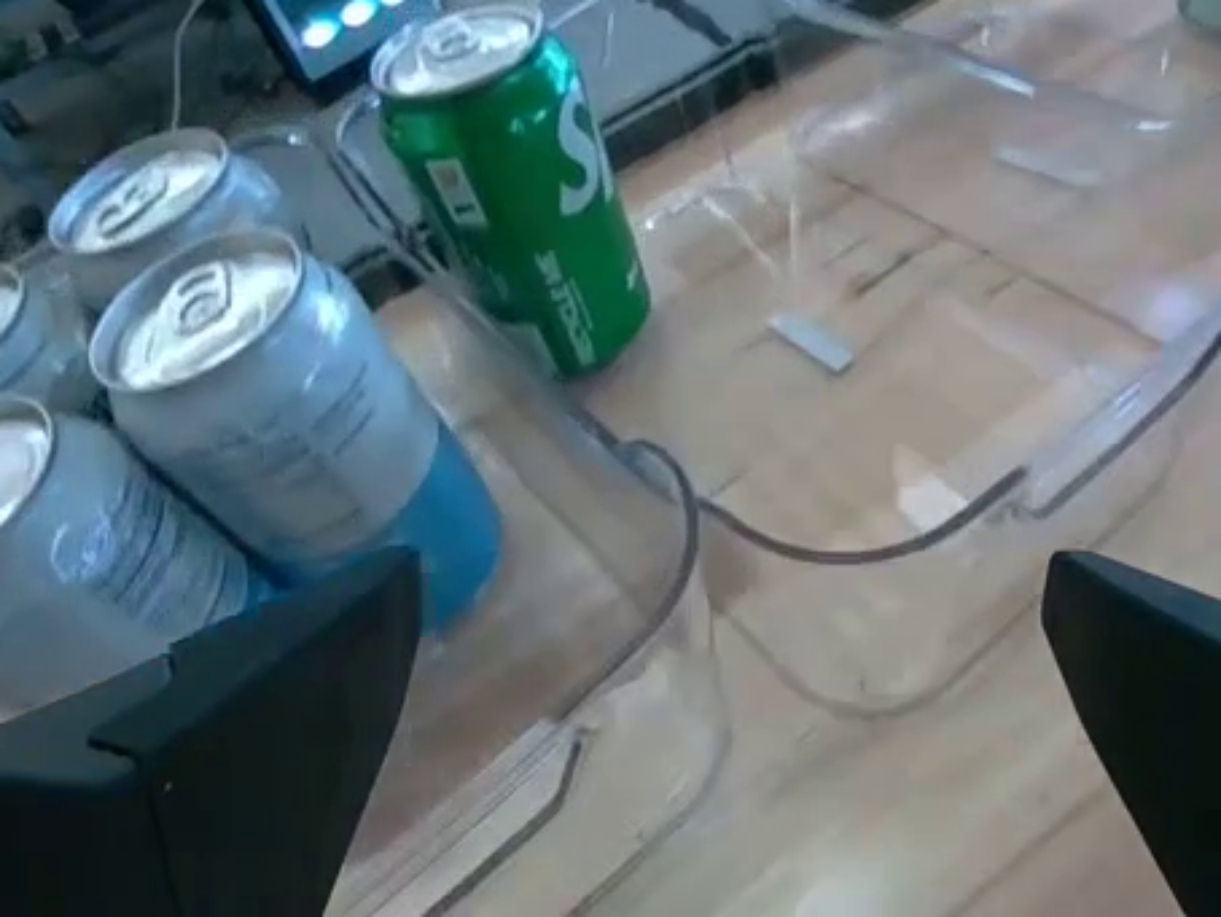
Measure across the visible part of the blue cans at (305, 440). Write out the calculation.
Physical size ≈ 6.1 cm
Opposite edges: (210, 512), (401, 368)
Apparent size = sqrt((401 - 210)^2 + (512 - 368)^2) = 239 px
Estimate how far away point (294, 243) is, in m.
0.22
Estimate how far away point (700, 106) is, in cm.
43.2
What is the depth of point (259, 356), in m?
0.20
